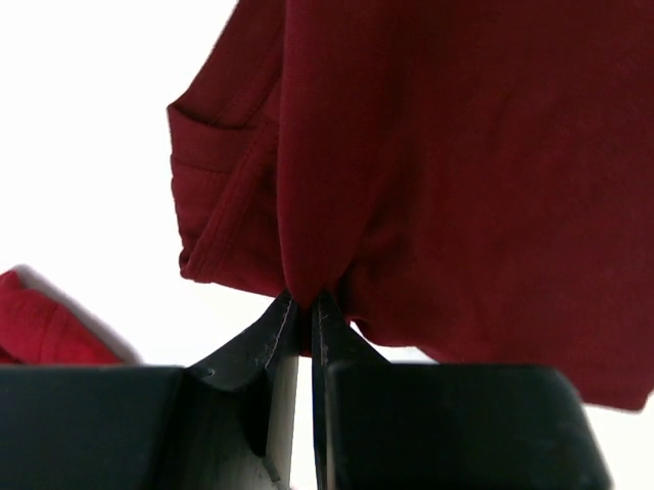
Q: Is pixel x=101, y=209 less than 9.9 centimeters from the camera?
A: no
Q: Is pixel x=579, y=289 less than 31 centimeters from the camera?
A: yes
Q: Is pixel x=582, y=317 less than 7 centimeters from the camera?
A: no
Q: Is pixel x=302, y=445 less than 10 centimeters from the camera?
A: no
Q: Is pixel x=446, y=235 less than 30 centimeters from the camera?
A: yes
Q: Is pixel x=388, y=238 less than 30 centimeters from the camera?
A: yes
